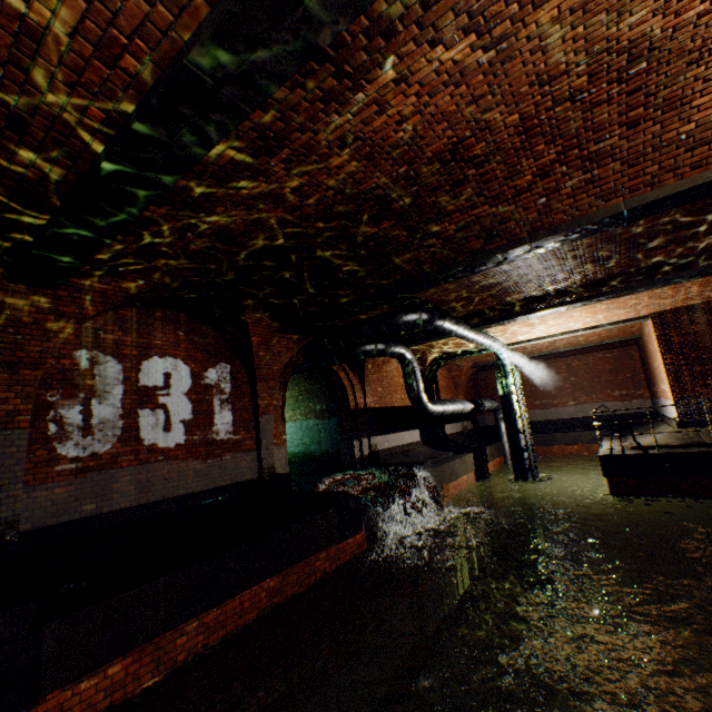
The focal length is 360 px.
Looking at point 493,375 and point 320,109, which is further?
point 493,375

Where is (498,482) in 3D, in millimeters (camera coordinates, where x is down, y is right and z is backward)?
(6285, 7115, -17719)

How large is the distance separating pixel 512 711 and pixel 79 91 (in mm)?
12909

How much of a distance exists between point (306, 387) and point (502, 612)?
10.4 metres

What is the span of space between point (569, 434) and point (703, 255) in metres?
14.7

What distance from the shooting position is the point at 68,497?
19.8ft

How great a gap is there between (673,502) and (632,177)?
32.8 feet

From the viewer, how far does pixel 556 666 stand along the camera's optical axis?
30.9 feet

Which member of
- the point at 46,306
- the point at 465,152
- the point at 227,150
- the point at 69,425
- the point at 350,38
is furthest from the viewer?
the point at 69,425

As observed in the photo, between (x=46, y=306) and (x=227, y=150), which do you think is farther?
(x=46, y=306)

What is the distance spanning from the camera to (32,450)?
228 inches

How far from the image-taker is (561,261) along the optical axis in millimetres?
7898

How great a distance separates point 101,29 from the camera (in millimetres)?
2383

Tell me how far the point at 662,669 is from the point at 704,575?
2.69 m

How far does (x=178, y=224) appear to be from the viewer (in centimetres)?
467

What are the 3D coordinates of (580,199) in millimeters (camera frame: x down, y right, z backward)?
(-2218, 3180, -5051)

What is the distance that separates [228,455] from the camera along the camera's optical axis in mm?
8578

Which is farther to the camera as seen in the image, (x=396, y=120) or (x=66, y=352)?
(x=66, y=352)

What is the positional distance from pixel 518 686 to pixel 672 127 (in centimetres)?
1187

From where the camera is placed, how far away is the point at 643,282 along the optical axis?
880 cm

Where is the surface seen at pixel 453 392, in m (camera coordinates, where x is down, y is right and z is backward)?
(2.16, 5.83, -21.31)

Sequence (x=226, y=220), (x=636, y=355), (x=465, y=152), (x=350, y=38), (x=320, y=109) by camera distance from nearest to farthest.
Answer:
(x=350, y=38), (x=320, y=109), (x=465, y=152), (x=226, y=220), (x=636, y=355)

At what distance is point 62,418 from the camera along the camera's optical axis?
618 centimetres
